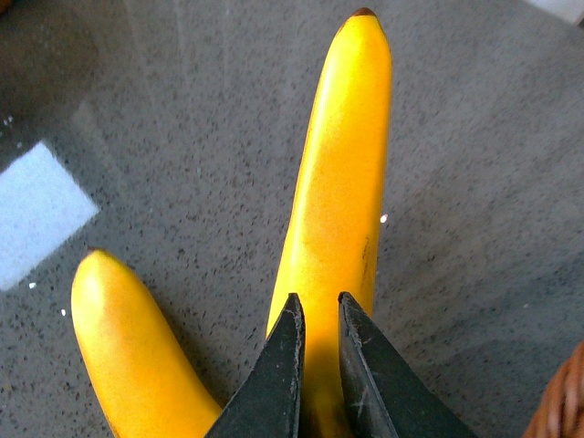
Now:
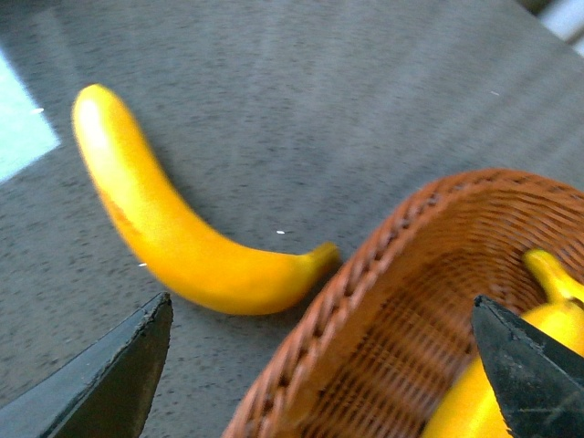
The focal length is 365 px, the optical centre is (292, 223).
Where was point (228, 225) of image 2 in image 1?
hidden
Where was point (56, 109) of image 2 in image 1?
[55, 280]
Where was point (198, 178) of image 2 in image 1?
[236, 346]
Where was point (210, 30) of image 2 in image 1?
[229, 140]
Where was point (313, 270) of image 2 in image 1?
out of view
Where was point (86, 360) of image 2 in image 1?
on the gripper
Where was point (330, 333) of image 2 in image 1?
out of view
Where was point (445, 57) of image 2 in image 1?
[514, 116]
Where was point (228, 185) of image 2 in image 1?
hidden
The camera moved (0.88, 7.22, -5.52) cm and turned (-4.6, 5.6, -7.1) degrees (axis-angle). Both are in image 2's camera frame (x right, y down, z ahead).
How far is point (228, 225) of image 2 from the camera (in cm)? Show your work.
In image 1: hidden, so can't triangulate
Estimated depth ≈ 23.3 cm
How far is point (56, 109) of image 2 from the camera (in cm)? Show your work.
In image 1: (55, 280)
Lens distortion: small
Without the rotation = (55, 280) rotated by (4.6, -5.6, 7.1) degrees = (-1, 220)
Shift in y = 220 - 109 = 111 px
Pixels from centre = 220 - 223 = -3 px
Depth = (focal length * move down - pixels from centre * move ahead) / shift = (365 * 7.22 - (-3) * (-5.52)) / 111 = (2635.3 - 16.56) / 111 = 2618.74 / 111 = 23.6 cm
